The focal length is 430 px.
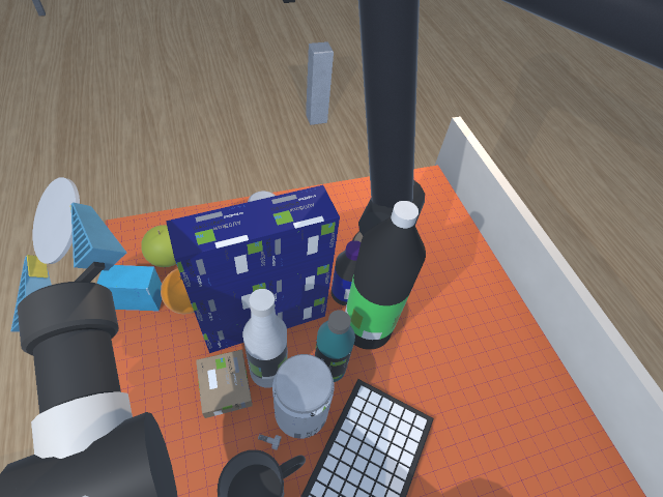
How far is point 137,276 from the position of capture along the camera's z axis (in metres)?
0.70

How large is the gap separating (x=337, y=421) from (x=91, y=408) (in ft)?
1.29

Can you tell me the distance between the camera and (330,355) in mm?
615

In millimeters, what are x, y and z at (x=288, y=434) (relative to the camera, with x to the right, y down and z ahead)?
(-63, 274, 640)

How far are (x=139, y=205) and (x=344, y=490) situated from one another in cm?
150.5

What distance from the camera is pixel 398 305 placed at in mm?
627

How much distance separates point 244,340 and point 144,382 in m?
0.22

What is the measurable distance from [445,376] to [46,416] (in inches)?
22.48

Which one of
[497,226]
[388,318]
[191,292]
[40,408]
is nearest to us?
[40,408]

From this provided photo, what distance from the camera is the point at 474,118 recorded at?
7.530 feet

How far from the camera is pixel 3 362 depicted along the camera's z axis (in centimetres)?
135.6

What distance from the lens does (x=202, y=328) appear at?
0.64m

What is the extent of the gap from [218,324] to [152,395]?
0.15 m

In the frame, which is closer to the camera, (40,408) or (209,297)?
(40,408)

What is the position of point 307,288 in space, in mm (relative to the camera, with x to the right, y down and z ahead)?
(-37, 61, 665)

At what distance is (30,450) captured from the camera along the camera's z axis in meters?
1.22

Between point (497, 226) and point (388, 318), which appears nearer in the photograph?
point (388, 318)

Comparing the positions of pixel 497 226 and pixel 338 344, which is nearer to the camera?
pixel 338 344

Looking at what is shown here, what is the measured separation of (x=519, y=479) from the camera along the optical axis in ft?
2.10

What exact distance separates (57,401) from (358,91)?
225.9 cm

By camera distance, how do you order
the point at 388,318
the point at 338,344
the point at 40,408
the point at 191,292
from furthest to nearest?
the point at 388,318 > the point at 338,344 > the point at 191,292 > the point at 40,408

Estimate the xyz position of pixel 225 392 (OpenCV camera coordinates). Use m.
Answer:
(-0.159, 0.217, 0.652)

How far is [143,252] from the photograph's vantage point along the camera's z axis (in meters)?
0.76
